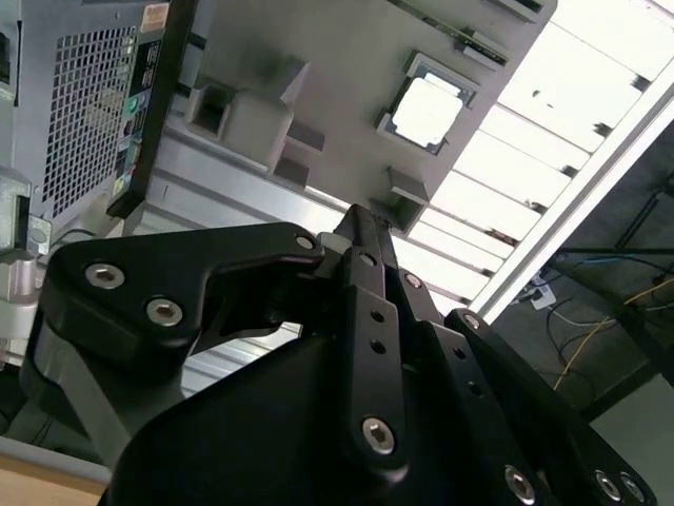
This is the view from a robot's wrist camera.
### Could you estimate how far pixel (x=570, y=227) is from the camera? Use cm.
38

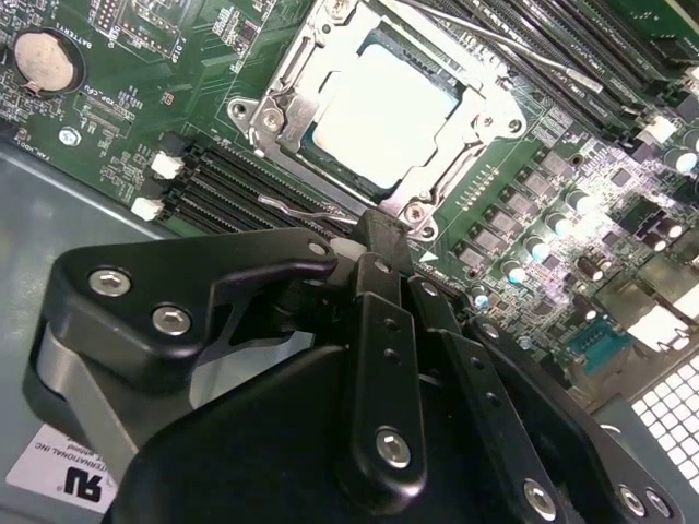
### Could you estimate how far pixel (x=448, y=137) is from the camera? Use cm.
17

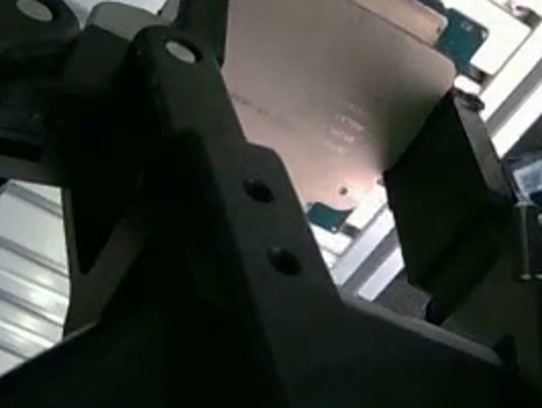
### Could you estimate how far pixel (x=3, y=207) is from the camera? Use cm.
47

